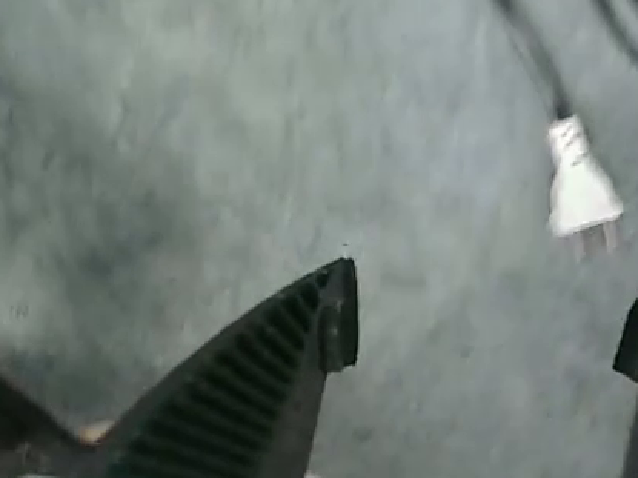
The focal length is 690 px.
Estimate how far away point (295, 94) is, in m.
0.241
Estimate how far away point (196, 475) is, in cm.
8.2
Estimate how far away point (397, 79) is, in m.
0.243
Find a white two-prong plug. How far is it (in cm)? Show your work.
Location: (581, 195)
Endpoints: (584, 131), (586, 247)
Size in pixels = √((586 − 584)² + (247 − 131)²) = 116 px
Real size ≈ 4.5 cm
Depth = focal length × real size / size in pixels = 690 × 4.5 / 116 = 26.8 cm
